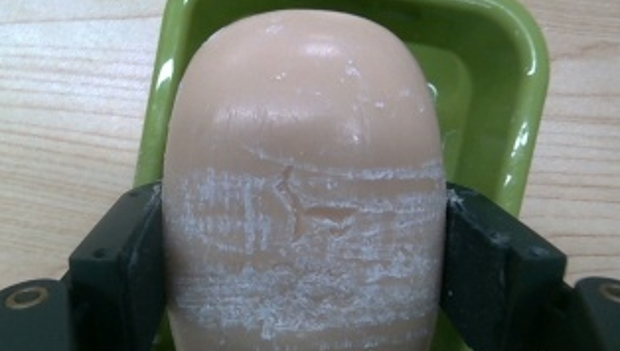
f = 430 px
The actual distance between pixel <520, 334> and pixel <123, 162> is close to 5in.
The estimated distance from pixel <216, 196> to pixel <10, 28> is 4in.
Along the camera's viewing axis, pixel <123, 162> is 5in out.
A straight line from pixel <447, 156> to pixel <91, 144> would be 4in long.
From the viewpoint of this photo, pixel <216, 196> is 3in away.
